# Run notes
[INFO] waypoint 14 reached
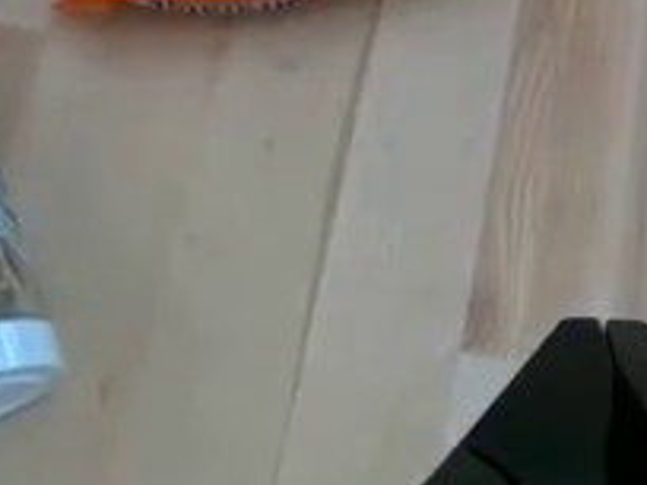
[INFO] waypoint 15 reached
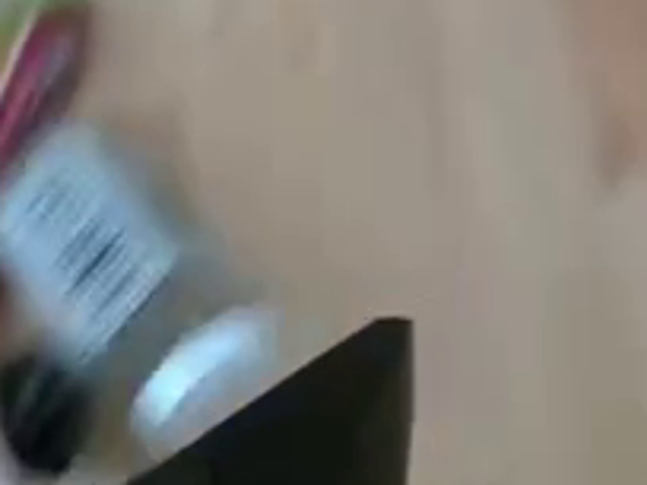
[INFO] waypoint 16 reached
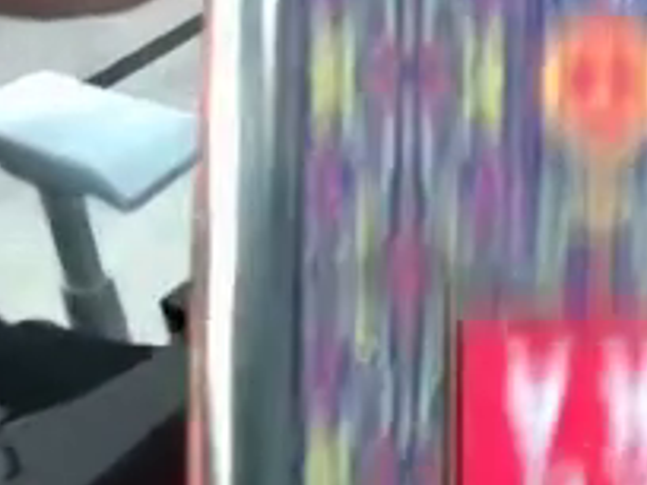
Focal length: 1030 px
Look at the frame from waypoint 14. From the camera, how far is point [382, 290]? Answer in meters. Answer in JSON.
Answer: {"result_m": 0.304}
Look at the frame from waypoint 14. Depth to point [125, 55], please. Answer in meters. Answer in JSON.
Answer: {"result_m": 0.324}
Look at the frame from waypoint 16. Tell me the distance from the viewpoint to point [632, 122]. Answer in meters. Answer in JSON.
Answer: {"result_m": 0.060}
